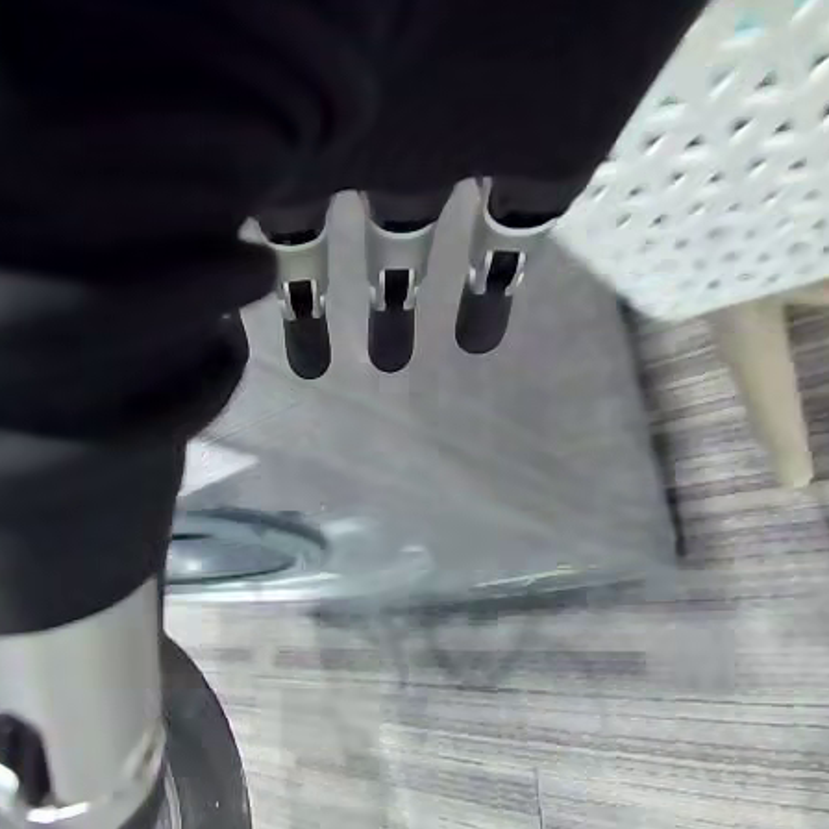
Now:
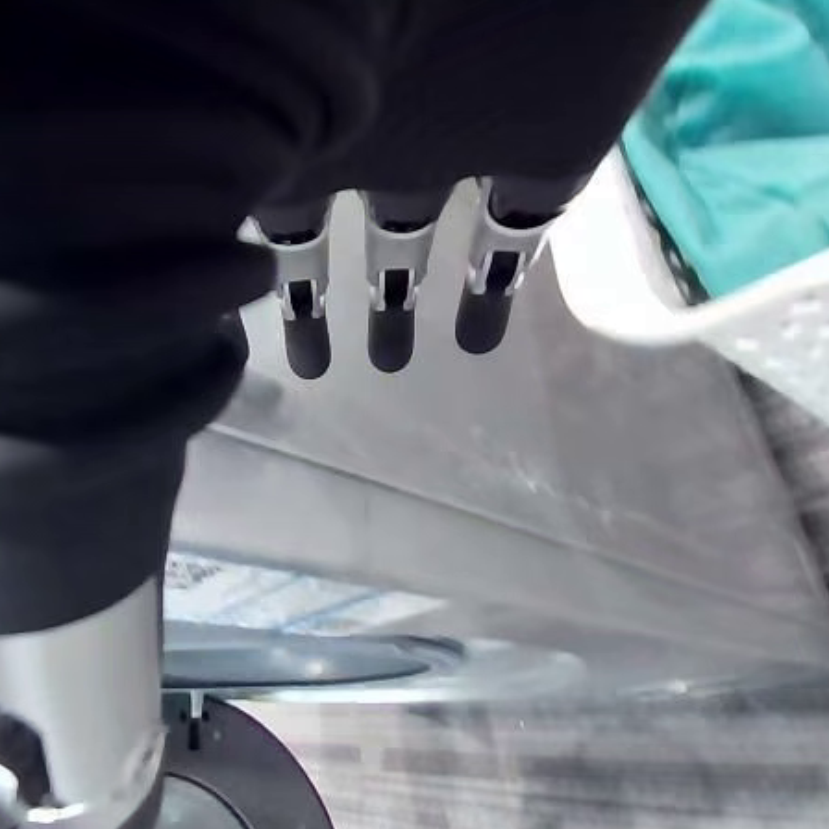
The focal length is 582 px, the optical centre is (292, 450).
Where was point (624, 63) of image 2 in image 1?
on the gripper
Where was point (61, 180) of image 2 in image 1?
on the gripper
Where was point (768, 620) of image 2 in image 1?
[611, 521]
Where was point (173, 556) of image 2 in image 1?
out of view
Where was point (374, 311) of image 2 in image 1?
on the gripper
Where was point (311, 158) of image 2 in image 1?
on the gripper
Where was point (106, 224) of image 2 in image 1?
on the gripper
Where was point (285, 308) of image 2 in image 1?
on the gripper
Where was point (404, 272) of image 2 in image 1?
on the gripper
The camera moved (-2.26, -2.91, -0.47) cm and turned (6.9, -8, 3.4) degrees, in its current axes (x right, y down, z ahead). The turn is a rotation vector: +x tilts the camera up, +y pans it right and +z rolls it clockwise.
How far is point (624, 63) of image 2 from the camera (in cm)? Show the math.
In image 1: it moves with the camera, so can't triangulate
Estimated depth ≈ 7.1 cm
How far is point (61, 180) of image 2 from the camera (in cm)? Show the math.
In image 1: it moves with the camera, so can't triangulate
Estimated depth ≈ 4.9 cm
